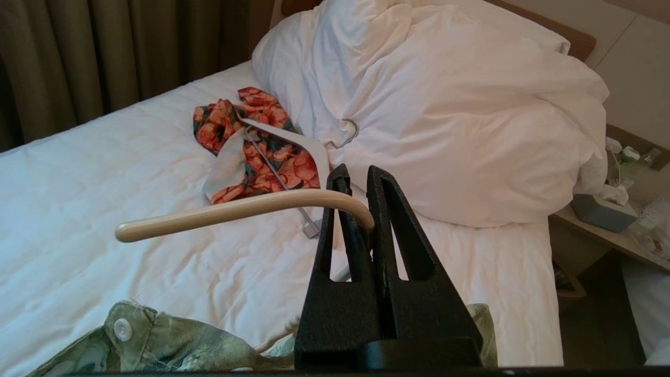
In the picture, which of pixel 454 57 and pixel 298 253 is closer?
pixel 298 253

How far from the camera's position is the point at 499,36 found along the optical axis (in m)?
0.884

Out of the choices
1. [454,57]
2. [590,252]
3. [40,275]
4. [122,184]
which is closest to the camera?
[40,275]

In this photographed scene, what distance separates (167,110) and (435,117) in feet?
2.305

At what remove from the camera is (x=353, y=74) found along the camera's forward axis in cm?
84.2

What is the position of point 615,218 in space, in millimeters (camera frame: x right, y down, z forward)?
(991, 106, 1185)

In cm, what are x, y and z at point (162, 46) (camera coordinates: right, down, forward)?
(-83.3, -67.8, 160.4)

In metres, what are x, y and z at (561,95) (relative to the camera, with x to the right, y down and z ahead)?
(0.616, -0.256, 0.914)

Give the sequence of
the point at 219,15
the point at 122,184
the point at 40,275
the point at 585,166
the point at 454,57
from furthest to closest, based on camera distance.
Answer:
the point at 219,15 → the point at 585,166 → the point at 454,57 → the point at 122,184 → the point at 40,275

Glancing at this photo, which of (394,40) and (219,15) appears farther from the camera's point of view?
(219,15)

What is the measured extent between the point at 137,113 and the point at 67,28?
71.9cm

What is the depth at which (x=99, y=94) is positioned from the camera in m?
1.423

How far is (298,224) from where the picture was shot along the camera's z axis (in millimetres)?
751

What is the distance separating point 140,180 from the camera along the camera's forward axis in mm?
703

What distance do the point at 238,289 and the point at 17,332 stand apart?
29.2 cm

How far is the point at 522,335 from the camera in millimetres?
671

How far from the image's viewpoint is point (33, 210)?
0.573 meters

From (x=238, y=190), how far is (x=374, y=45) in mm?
482

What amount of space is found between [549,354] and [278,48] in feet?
3.474

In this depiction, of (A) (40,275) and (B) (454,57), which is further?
(B) (454,57)

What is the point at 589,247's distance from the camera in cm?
129.2

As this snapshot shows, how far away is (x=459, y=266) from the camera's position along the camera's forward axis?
77.2 centimetres

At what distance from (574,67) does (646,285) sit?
2.774ft
